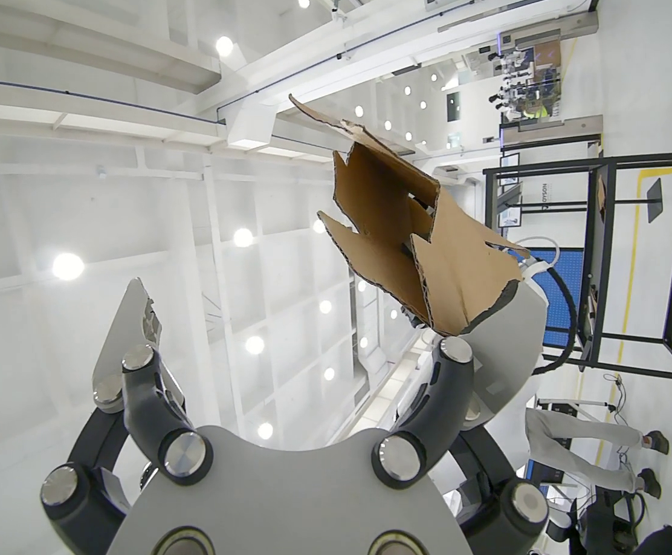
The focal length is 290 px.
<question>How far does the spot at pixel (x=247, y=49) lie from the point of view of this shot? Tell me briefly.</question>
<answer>Around 3.34 m.</answer>
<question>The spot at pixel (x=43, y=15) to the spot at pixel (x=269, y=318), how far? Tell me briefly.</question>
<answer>It's about 3.96 m.</answer>
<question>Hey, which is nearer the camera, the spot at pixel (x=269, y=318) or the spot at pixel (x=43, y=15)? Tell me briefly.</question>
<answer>The spot at pixel (x=43, y=15) is in front.</answer>
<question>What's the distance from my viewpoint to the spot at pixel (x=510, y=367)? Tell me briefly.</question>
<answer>The spot at pixel (x=510, y=367) sits about 0.09 m away.</answer>
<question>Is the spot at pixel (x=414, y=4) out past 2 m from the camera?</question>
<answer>yes</answer>
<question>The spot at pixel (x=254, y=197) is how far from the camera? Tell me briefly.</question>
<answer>I'd say 3.98 m.</answer>
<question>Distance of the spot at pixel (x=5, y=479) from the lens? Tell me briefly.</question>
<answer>Estimated at 2.24 m.</answer>
